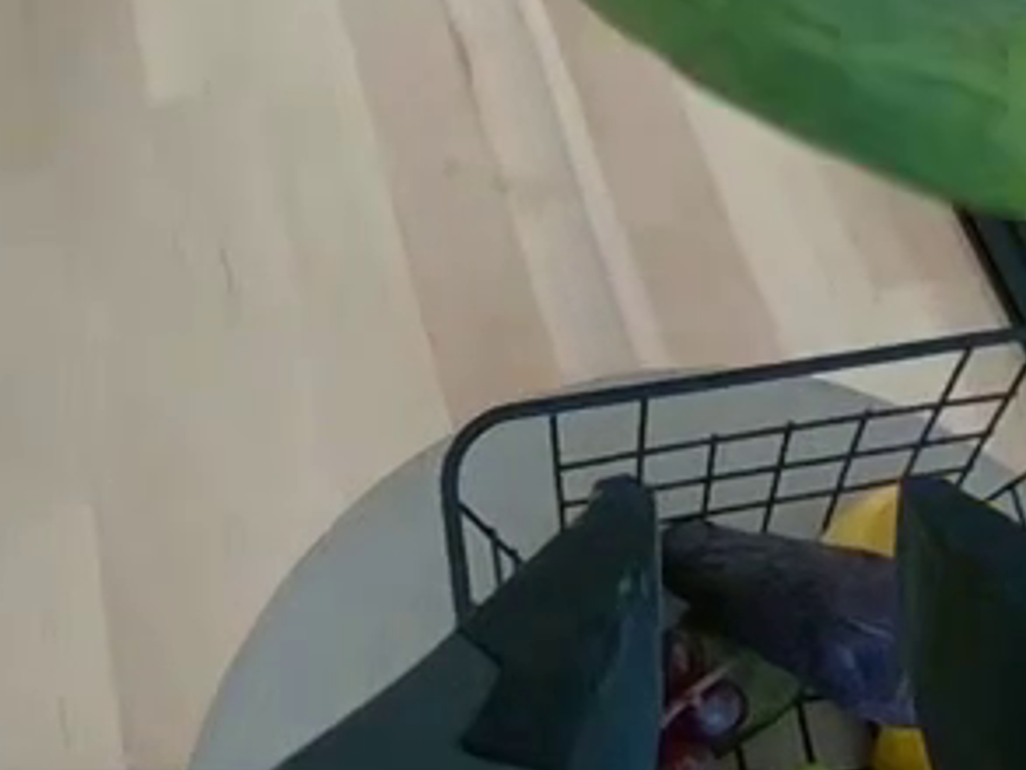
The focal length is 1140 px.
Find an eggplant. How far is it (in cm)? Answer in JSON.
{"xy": [786, 607], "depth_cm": 33.7}
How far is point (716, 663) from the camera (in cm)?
36.0
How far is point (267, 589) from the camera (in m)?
0.427
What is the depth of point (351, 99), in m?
0.527
